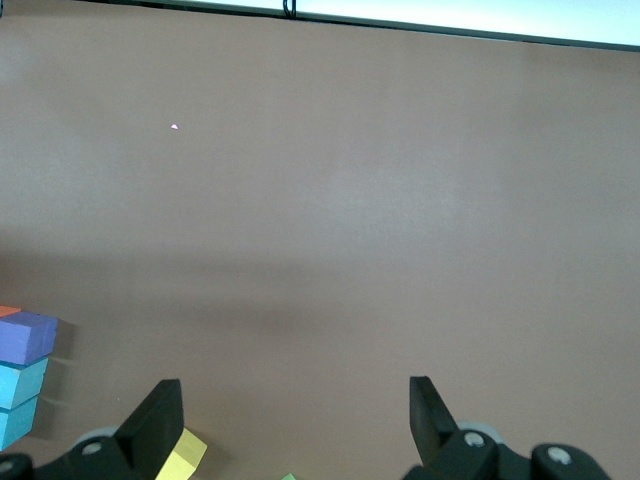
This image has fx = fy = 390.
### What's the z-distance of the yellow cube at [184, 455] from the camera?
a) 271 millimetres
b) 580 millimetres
b

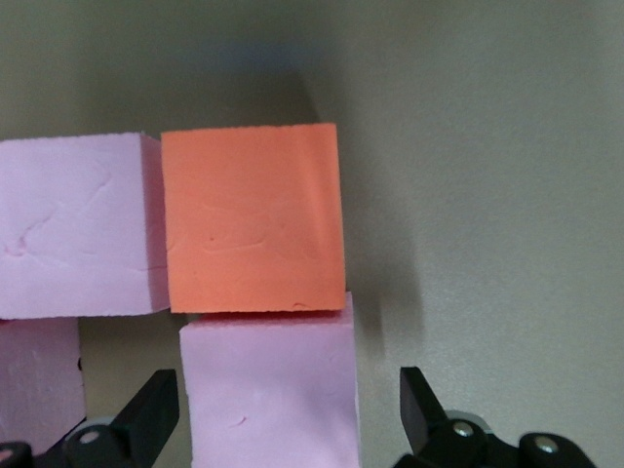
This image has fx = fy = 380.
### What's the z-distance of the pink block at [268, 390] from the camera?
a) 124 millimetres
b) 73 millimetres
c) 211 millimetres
a

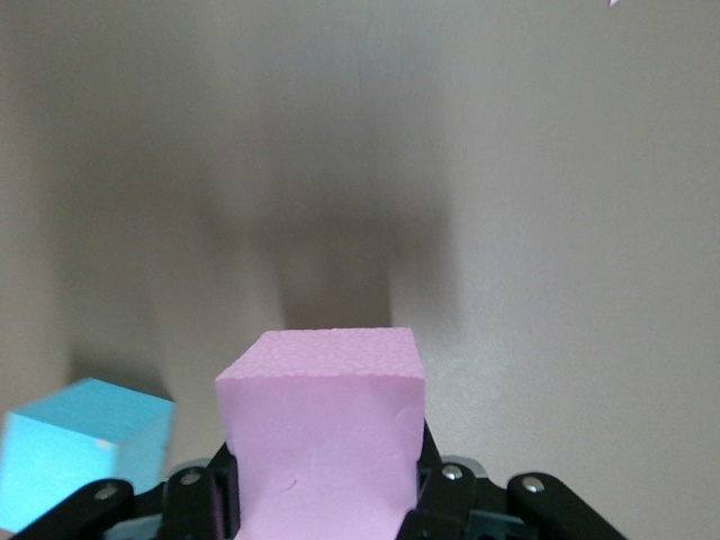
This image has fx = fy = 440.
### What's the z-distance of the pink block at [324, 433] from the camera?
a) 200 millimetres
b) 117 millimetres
b

